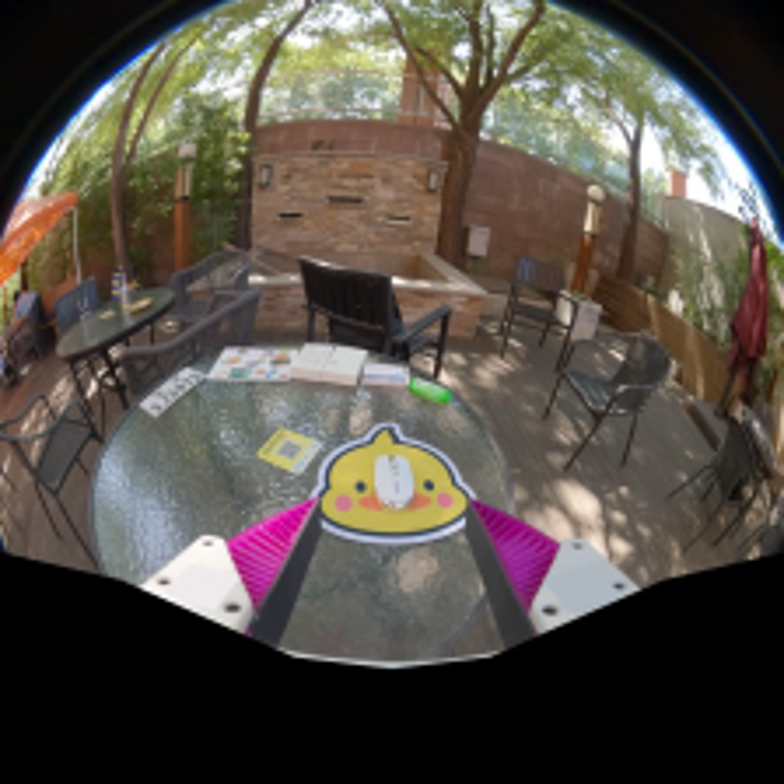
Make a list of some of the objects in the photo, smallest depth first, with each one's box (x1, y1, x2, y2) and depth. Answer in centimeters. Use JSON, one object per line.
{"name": "round glass table", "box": [91, 382, 514, 665], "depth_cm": 40.1}
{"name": "yellow duck mouse pad", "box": [312, 424, 476, 546], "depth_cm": 41.3}
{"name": "white computer mouse", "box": [374, 455, 413, 508], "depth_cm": 41.3}
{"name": "yellow card", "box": [256, 427, 322, 472], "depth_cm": 48.7}
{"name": "green plastic object", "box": [410, 378, 452, 402], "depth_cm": 64.7}
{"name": "open book", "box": [290, 343, 368, 385], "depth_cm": 67.5}
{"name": "black chair", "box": [119, 290, 262, 396], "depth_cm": 91.4}
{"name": "black chair", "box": [301, 259, 452, 378], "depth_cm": 116.1}
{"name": "black chair", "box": [542, 332, 672, 469], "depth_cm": 129.8}
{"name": "black chair", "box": [168, 248, 252, 326], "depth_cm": 229.4}
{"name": "black chair", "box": [500, 259, 578, 368], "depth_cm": 243.9}
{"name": "lamp post", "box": [175, 140, 196, 270], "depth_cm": 254.2}
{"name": "lamp post", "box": [570, 186, 606, 294], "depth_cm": 282.7}

